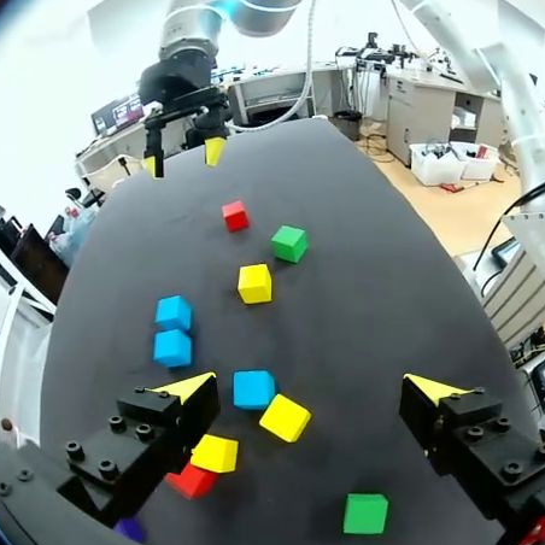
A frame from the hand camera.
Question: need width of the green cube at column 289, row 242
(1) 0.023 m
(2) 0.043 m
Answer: (2)

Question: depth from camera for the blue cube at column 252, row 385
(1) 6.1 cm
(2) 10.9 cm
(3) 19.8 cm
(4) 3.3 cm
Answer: (3)

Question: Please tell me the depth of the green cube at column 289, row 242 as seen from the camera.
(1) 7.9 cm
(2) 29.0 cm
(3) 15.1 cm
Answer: (2)

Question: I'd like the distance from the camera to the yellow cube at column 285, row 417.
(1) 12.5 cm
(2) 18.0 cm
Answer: (2)

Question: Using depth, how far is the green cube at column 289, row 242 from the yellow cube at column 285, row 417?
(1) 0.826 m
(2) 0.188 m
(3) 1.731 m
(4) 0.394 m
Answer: (2)

